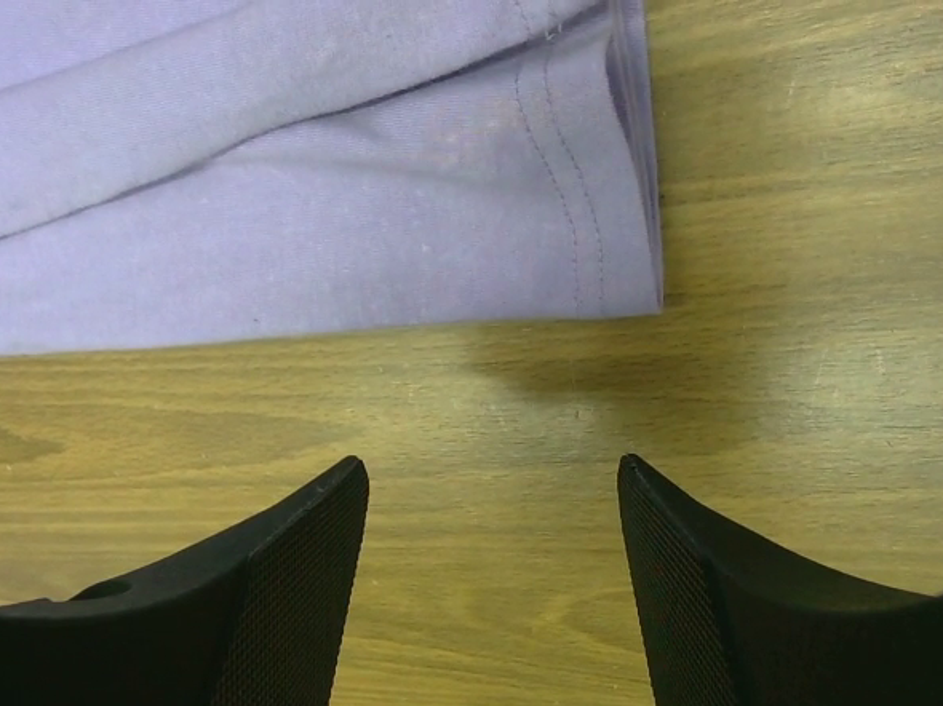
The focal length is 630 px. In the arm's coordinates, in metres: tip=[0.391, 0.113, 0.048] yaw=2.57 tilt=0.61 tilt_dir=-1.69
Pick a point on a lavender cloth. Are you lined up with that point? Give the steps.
Lavender cloth: at (227, 168)
Spot straight below the gripper: (527, 418)
Error right in the picture ≈ -0.086 m
Error up in the picture ≈ 0.069 m
Picture right, in the arm's axes = (cos(yaw), sin(yaw)) = (cos(2.57), sin(2.57)) = (-0.841, 0.541)
Picture up, in the arm's axes = (-sin(yaw), cos(yaw)) = (-0.541, -0.841)
Move = error right * picture right + error up * picture up = -0.086 * (-0.841, 0.541) + 0.069 * (-0.541, -0.841) = (0.035, -0.105) m
Goal = tip + move = (0.391, 0.113) + (0.035, -0.105) = (0.426, 0.008) m
Length of the move = sqrt(0.035^2 + (-0.105)^2) = 0.111 m
Lined up (within 0.02 m)? 0.111 >= 0.02, so no
